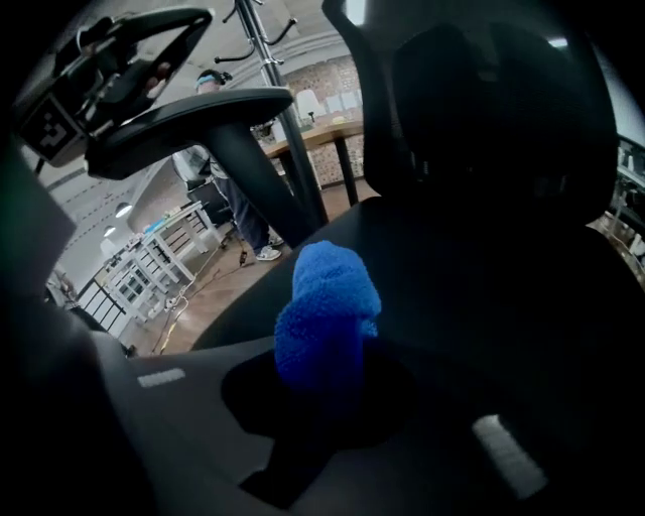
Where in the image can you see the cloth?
(325, 312)

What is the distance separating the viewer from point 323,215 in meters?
0.534

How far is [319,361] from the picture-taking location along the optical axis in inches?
2.47

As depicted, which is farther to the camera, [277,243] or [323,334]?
[277,243]

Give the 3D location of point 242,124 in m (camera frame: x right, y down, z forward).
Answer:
(-0.097, -0.156, 0.133)

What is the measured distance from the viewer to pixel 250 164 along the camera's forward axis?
160mm

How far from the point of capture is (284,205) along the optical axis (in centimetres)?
20.8

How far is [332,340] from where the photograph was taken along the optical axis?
64mm

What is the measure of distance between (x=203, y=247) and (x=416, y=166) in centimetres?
287.9

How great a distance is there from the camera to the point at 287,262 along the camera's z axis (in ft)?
0.649

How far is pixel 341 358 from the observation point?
0.209 ft

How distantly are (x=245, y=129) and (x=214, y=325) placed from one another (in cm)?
23.0

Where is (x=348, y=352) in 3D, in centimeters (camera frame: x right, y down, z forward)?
(1.1, 4.5, 6.4)

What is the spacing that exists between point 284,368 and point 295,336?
19mm

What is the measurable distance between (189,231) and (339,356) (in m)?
2.790

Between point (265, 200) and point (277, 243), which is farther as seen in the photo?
point (277, 243)

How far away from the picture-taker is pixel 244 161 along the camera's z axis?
0.505 ft

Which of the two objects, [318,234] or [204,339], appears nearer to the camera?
[204,339]
